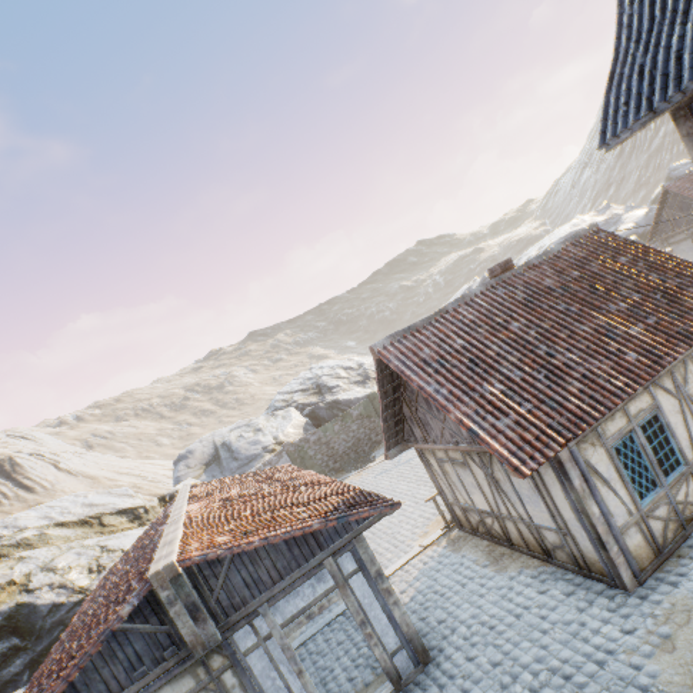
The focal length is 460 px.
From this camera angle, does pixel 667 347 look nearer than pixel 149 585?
No

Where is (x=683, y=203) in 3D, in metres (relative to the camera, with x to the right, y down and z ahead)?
(20.34, -8.51, 27.41)

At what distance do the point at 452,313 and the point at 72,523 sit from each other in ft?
68.3

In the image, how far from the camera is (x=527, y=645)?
306 inches

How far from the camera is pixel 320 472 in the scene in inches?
1101

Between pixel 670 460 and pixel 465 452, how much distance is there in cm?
407

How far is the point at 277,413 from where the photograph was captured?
109 ft

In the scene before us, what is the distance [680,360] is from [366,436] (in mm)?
21769

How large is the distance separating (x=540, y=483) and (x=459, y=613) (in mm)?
3596

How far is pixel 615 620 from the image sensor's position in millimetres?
7316

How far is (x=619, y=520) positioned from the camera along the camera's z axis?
25.8 ft

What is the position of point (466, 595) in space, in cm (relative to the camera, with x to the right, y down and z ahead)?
(278, 573, 1004)

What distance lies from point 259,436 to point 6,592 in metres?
15.3

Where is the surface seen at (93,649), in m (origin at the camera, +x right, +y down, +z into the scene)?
(-3.90, 4.70, 6.92)

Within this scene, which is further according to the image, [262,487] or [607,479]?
[262,487]

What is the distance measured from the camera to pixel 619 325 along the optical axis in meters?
9.77

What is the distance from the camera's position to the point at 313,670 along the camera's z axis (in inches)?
405

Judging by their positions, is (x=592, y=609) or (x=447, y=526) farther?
(x=447, y=526)

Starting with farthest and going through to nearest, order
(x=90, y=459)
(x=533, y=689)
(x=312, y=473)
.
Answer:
(x=90, y=459) > (x=312, y=473) > (x=533, y=689)

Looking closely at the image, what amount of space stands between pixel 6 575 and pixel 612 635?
67.0 feet

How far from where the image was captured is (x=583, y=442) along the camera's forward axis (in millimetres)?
7921

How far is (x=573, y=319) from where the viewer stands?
1008 cm

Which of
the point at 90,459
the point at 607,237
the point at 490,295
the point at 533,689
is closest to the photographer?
the point at 533,689
